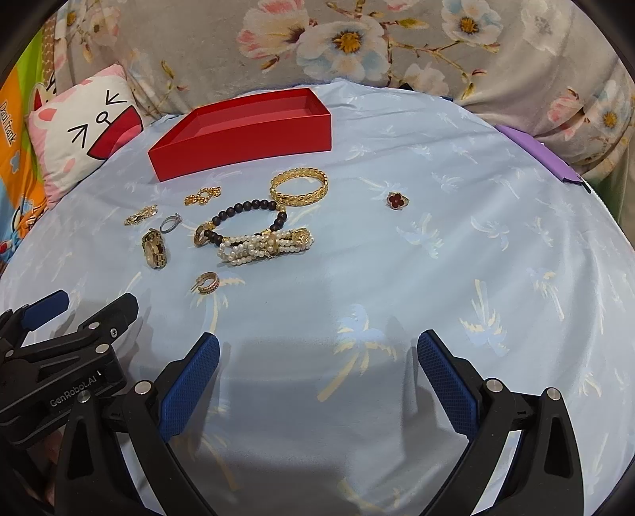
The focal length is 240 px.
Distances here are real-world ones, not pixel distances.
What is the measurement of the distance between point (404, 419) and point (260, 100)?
519mm

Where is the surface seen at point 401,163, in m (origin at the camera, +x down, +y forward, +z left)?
(-0.123, 0.263, -0.098)

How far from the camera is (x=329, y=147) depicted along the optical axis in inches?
11.24

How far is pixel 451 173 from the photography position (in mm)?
255

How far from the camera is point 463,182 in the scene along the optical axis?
9.50 inches

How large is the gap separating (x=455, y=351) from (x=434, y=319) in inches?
0.95

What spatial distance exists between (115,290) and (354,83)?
607 mm

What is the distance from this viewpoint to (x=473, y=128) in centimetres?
39.5

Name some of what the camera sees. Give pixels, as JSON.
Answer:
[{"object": "red clover ring", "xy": [398, 201]}]

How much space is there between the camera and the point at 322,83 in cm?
50.5

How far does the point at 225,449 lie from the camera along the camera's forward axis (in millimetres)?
90

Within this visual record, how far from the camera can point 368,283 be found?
0.505ft

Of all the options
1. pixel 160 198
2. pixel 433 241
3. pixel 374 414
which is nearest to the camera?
pixel 374 414

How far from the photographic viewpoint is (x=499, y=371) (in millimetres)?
106

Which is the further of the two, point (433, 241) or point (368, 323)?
point (433, 241)

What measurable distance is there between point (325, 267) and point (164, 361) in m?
0.12

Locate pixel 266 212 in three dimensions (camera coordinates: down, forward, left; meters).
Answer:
(-0.047, 0.208, 0.046)

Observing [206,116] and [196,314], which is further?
[206,116]
